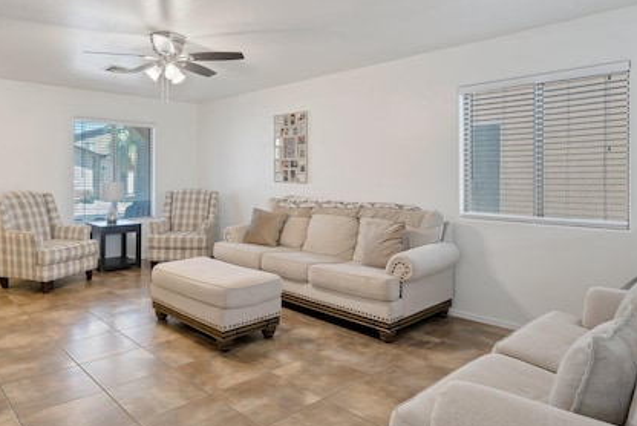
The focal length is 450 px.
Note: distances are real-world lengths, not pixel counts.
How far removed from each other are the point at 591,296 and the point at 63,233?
16.8 feet

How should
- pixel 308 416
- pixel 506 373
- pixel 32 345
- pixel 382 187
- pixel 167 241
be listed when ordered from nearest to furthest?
pixel 506 373, pixel 308 416, pixel 32 345, pixel 382 187, pixel 167 241

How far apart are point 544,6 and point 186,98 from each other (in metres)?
4.71

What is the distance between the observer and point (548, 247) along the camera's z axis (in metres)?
3.78

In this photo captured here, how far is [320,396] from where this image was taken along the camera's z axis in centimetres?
263

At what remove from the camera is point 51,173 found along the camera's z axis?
5.31 meters

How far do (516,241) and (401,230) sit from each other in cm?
91

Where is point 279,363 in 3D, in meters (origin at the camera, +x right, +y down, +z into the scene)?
(-0.28, 1.02, 3.05)

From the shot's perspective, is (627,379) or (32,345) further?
(32,345)

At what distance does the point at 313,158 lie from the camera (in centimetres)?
534

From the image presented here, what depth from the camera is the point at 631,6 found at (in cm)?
333

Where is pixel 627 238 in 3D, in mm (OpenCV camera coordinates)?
(2147, 170, 3459)

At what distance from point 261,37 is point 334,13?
0.75 m

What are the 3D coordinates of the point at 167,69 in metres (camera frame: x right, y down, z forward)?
(-1.27, -1.20, 3.56)

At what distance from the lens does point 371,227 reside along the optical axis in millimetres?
4138

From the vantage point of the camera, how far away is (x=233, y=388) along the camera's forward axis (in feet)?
8.70

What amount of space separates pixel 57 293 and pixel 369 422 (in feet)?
12.0

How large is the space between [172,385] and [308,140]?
11.2ft

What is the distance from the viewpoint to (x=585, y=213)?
3.70 m

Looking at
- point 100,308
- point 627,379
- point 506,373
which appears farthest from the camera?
point 100,308

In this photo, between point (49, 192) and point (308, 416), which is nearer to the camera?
point (308, 416)

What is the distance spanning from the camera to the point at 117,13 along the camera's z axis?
292 centimetres

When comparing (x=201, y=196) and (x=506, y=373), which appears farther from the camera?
(x=201, y=196)
